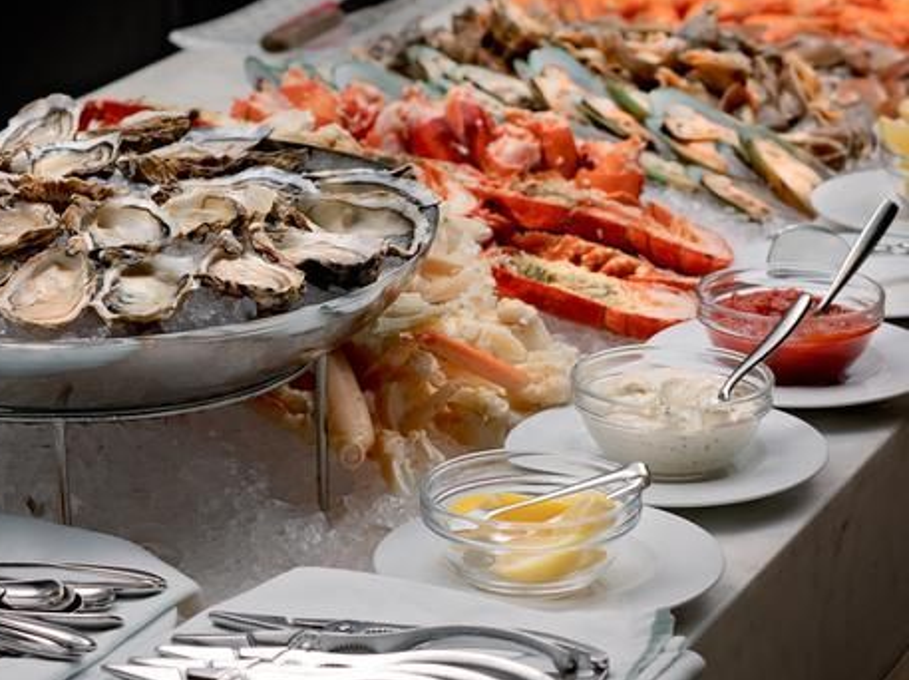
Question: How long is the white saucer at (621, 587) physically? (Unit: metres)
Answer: approx. 0.17 m

